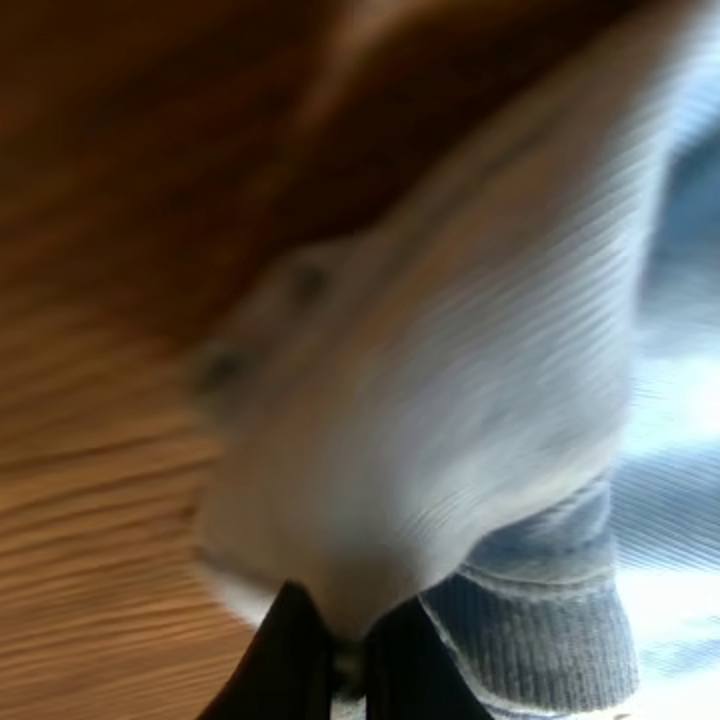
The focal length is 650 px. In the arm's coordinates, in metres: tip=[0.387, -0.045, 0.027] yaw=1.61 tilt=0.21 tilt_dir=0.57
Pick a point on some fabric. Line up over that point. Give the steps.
Fabric: at (659, 317)
Going straight down, the gripper lands at: (343, 530)
Gap right in the image ≈ 0.058 m
Gap up in the image ≈ 0.023 m
Image right, in the arm's axes = (cos(yaw), sin(yaw)) = (cos(1.61), sin(1.61)) = (-0.039, 0.999)
Image up, in the arm's axes = (-sin(yaw), cos(yaw)) = (-0.999, -0.039)
Move = gap right · image right + gap up · image up = 0.058 · (-0.039, 0.999) + 0.023 · (-0.999, -0.039) = (-0.025, 0.057) m
New position = tip + move = (0.387, -0.045) + (-0.025, 0.057) = (0.362, 0.012) m
Length of the move = √((-0.025)² + 0.057²) = 0.062 m
Lined up already (within 0.02 m)? 0.062 ≥ 0.02, so no
